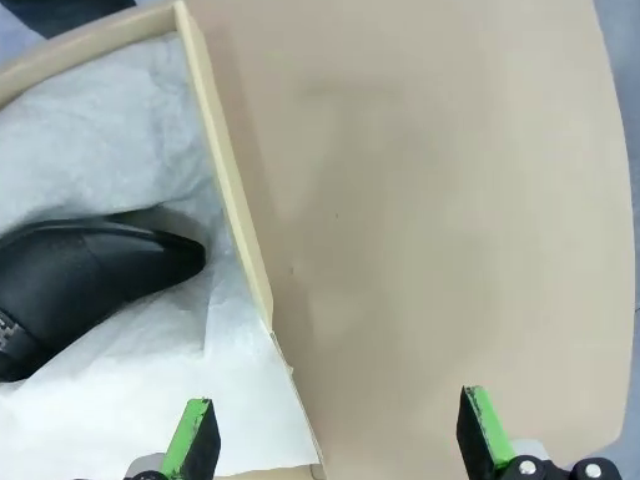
For this image, determine the depth of the spot at [111, 193]. Report lengths in meters. Round it. Just the number. -> 0.28
I need to know: is the black shoe located at [65, 281] over 0.5 m from the camera? (yes/no) -> No.
Depth-wise, how much farther is the spot at [583, 282] than the spot at [41, 389] (meters)? Round it. Just the number. -> 0.17
The spot at [323, 213]: more than 0.2 m from the lens or not? (yes/no) -> Yes.
Is the spot at [527, 211] out past 0.3 m from the camera? (yes/no) -> Yes.
Quick one: the spot at [130, 333] nearer the lens than the spot at [366, 331]? (yes/no) -> Yes.
Determine the distance from the spot at [41, 389] to the black shoe located at [65, 281]. Report lengths in meters. Round it. Just the number. -> 0.08
